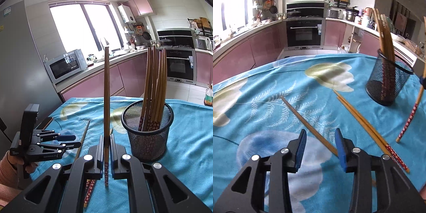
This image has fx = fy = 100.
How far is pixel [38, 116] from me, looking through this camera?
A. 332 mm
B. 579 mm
B.
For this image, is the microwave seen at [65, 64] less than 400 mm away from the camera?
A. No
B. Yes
A.
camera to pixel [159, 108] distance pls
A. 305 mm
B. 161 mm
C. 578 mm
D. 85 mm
B.
